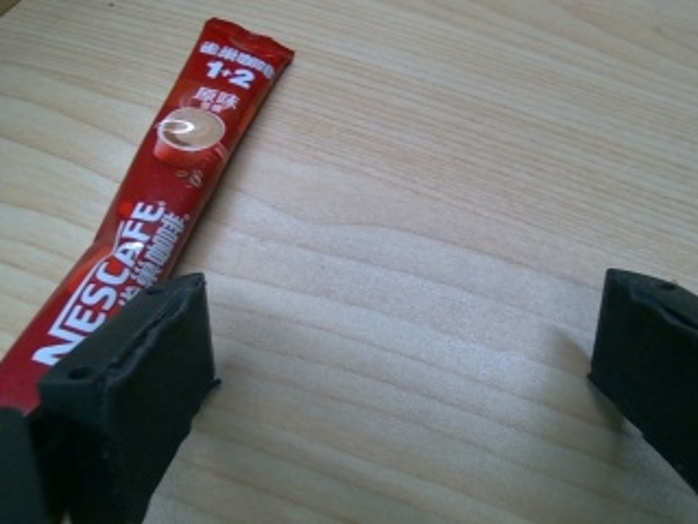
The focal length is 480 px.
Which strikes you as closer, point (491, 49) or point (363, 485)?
point (363, 485)

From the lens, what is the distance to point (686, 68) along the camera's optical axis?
0.143 meters

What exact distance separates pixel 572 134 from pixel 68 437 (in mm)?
135

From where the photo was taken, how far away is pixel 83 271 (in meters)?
0.101

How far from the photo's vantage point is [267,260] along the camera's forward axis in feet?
0.377

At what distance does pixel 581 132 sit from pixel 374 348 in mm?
87

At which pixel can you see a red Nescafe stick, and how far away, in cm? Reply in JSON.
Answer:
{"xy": [155, 215], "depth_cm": 10.8}

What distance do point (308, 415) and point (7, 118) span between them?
12.4 centimetres

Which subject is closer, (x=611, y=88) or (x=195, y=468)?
(x=195, y=468)

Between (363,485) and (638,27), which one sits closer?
(363,485)

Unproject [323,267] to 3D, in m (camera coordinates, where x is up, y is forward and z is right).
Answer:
(-0.001, 0.114, -0.006)

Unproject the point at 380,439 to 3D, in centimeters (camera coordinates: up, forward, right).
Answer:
(-3.6, 9.5, 0.6)

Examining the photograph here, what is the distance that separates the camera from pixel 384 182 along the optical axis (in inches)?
4.93

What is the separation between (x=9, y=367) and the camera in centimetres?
9.3

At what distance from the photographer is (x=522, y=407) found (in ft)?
0.320

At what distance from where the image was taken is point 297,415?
98mm

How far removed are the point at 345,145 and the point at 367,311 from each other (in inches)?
1.96

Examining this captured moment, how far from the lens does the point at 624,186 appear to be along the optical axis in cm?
12.3
